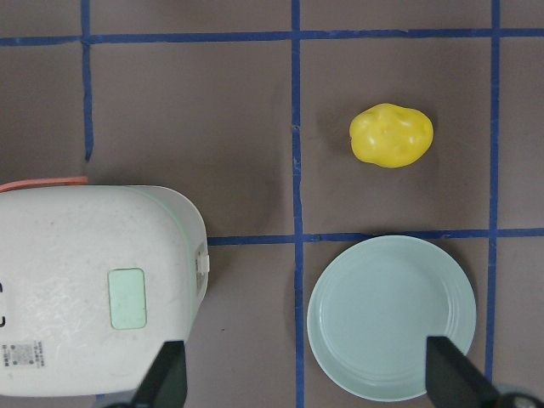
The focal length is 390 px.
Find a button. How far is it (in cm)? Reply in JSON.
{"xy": [127, 299], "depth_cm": 29.0}
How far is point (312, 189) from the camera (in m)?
0.475
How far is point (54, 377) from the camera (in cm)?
29.3
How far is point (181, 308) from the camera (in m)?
0.304
